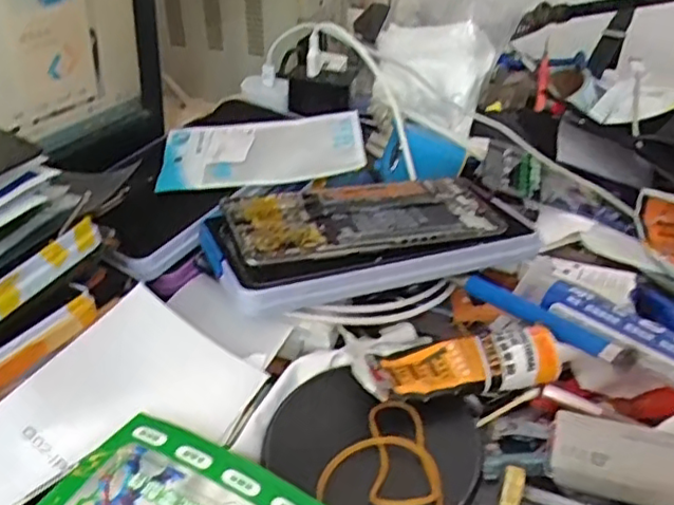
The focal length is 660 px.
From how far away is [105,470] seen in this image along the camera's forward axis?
0.887 ft

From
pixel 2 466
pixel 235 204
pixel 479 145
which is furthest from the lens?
pixel 479 145

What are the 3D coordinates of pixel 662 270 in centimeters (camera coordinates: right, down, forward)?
(20.3, 1.1, 40.9)

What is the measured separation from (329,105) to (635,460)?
13.32 inches

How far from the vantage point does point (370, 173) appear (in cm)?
54.3

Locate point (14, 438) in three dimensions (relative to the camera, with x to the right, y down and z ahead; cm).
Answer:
(-13.5, 7.8, 27.5)

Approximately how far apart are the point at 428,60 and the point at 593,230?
0.216 meters

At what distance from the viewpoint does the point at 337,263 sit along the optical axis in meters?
0.360

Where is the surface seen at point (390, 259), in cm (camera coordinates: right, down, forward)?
(3.0, 0.4, 36.8)

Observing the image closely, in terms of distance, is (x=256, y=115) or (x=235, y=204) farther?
(x=256, y=115)

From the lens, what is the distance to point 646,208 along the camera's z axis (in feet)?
1.485

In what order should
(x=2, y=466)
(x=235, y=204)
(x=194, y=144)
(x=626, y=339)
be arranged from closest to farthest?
(x=2, y=466) → (x=626, y=339) → (x=235, y=204) → (x=194, y=144)

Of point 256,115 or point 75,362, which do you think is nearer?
point 75,362

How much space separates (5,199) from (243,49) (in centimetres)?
36.9

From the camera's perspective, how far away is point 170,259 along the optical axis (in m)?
0.383

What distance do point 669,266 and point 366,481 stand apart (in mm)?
240

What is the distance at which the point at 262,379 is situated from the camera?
328 mm

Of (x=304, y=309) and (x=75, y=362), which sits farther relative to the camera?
(x=304, y=309)

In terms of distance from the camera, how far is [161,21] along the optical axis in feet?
2.068

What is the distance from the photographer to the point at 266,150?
459 mm

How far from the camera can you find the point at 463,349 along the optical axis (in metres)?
0.331

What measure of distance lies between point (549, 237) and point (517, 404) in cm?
15.7

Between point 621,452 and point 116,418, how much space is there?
0.224m
